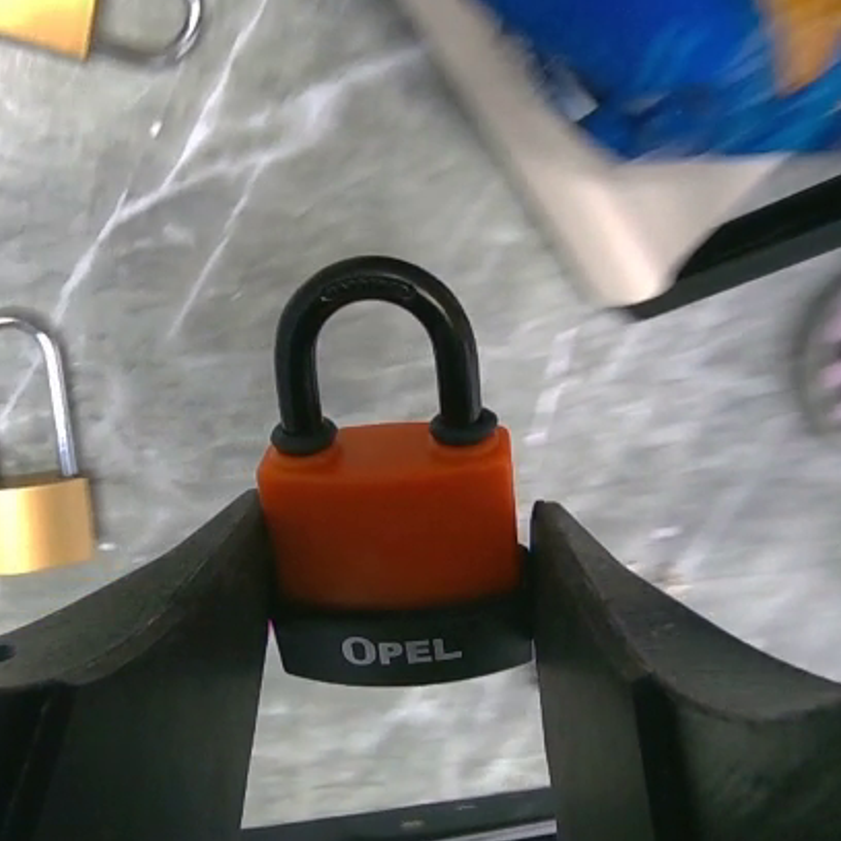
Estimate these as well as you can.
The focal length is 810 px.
I'm curious how long the orange padlock near x=390, y=516 is.
[A] 7 centimetres
[B] 12 centimetres
[C] 20 centimetres
[A]

i need the depth for the orange padlock near x=390, y=516
[A] 3 centimetres
[B] 13 centimetres
[C] 6 centimetres
[D] 27 centimetres
[B]

the orange padlock near x=390, y=516, width
[A] 4 centimetres
[B] 9 centimetres
[C] 20 centimetres
[A]

